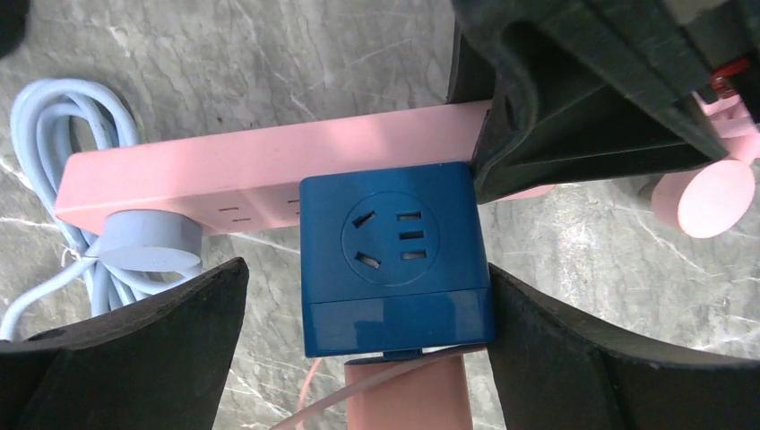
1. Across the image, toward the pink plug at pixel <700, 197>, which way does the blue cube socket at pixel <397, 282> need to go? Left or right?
right
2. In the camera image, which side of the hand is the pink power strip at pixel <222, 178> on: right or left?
left
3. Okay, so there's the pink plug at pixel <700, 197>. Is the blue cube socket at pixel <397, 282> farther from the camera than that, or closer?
closer
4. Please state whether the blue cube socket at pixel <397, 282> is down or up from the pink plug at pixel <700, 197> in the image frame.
down
